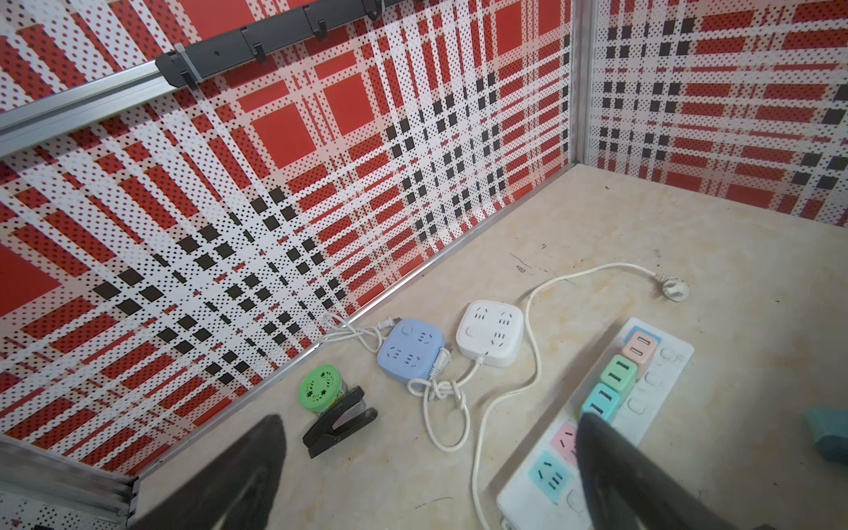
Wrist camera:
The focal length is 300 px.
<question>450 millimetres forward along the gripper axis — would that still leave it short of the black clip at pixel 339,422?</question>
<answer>nope</answer>
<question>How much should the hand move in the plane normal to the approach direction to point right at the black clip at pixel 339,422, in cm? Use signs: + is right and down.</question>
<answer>(-13.2, 31.0)</answer>
